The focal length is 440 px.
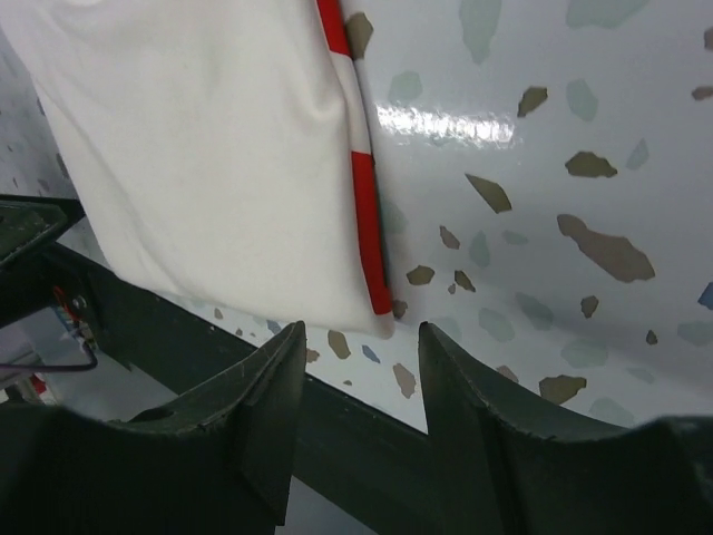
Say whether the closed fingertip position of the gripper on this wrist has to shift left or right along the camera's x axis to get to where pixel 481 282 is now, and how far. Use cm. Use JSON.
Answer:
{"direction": "right", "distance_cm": 4.5}

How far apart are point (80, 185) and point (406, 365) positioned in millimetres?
247

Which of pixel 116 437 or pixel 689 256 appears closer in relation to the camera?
pixel 116 437

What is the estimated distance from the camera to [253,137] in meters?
0.181

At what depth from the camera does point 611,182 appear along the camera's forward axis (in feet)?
0.401

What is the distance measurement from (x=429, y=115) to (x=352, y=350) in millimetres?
127

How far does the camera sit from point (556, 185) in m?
0.131

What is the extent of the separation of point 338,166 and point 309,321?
7.5 centimetres

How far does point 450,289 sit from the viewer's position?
0.567ft

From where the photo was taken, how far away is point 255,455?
0.269 ft

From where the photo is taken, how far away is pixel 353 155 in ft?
0.534

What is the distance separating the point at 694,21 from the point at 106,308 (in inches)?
18.23

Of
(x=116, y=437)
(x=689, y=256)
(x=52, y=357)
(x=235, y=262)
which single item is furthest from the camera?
(x=52, y=357)

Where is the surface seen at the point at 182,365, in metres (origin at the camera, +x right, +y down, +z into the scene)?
(-0.155, 0.076, 0.368)

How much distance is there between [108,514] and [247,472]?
37 mm

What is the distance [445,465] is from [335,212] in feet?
0.336

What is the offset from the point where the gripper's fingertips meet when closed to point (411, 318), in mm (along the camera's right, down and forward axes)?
(22, 1, 44)

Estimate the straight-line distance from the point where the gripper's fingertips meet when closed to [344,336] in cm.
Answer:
7.9

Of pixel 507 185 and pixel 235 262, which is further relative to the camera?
pixel 235 262

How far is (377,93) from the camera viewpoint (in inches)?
5.99

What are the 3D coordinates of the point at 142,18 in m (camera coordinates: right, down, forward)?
(-0.094, -0.108, 0.182)

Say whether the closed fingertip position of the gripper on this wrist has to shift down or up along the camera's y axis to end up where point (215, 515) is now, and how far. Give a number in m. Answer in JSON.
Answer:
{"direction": "down", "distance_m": 0.020}

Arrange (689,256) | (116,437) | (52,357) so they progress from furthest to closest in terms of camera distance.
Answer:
(52,357) → (689,256) → (116,437)

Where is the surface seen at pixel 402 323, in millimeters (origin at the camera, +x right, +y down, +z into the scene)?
(17, 22, 198)

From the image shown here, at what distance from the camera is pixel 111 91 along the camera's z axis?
0.213 m

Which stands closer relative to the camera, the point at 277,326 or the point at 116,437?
the point at 116,437

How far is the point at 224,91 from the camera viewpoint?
0.179 m
